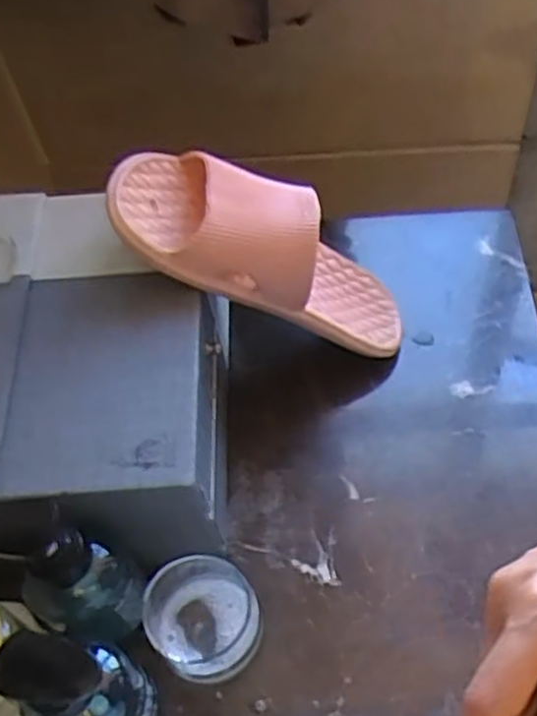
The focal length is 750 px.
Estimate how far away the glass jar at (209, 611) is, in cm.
50.1
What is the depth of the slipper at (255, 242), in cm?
56.4
